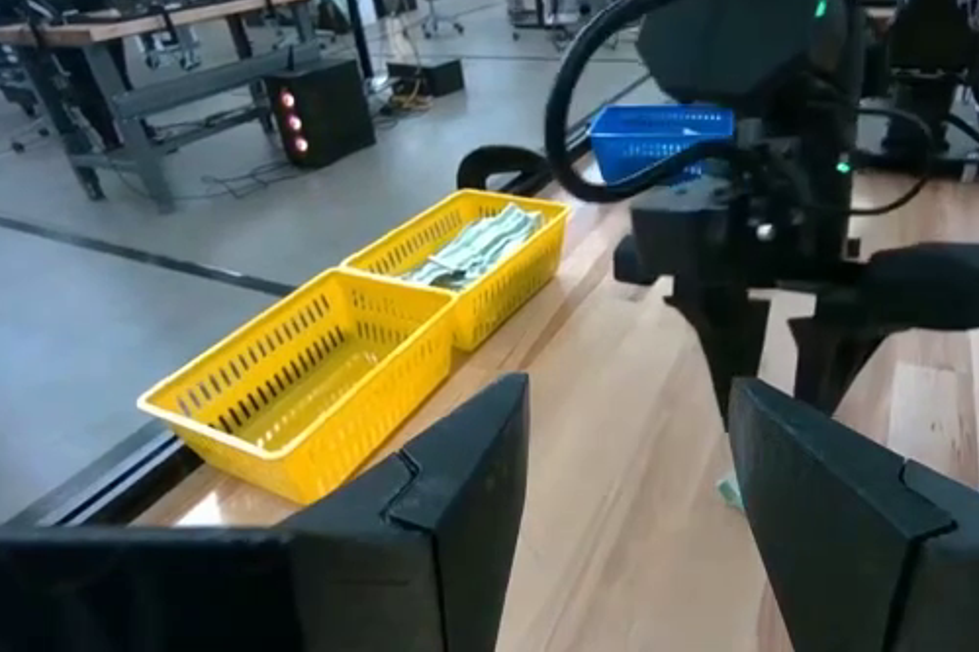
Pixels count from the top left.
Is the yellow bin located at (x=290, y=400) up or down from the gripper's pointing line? down
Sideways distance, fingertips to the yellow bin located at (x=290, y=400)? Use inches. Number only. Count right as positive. -7.9
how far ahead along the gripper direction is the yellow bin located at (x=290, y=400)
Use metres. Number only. 0.272
